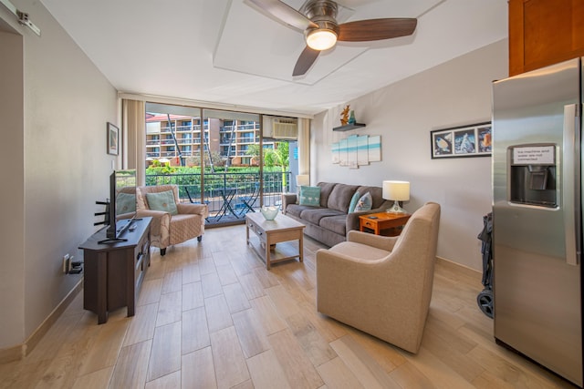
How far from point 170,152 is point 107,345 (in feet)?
12.7

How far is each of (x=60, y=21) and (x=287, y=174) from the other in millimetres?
4563

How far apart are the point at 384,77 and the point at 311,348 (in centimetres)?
337

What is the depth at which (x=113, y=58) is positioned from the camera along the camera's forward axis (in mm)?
2676

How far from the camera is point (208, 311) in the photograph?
6.31 ft

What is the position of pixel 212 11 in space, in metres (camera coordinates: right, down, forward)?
(-0.65, -1.50, 1.85)

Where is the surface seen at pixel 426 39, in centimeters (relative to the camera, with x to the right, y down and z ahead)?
(132, -152, 222)

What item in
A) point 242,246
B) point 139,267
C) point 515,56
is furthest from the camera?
point 242,246

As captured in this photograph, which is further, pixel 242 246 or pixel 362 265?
pixel 242 246

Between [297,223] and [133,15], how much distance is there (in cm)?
260

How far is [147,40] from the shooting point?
229 centimetres

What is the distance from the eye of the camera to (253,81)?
3.30 m

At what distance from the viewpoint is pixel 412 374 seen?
51.4 inches

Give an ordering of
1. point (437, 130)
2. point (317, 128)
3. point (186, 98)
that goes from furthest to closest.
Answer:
point (317, 128), point (186, 98), point (437, 130)

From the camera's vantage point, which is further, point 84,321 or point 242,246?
point 242,246

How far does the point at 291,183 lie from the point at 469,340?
4.85 meters

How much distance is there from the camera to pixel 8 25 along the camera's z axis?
4.49 feet

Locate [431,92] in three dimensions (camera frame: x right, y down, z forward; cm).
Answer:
(177, -130, 289)

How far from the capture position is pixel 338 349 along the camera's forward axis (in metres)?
1.50

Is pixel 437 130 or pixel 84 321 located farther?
pixel 437 130

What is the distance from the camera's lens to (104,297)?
1.78m

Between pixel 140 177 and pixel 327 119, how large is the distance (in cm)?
383

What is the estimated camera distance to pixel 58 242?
6.22 ft
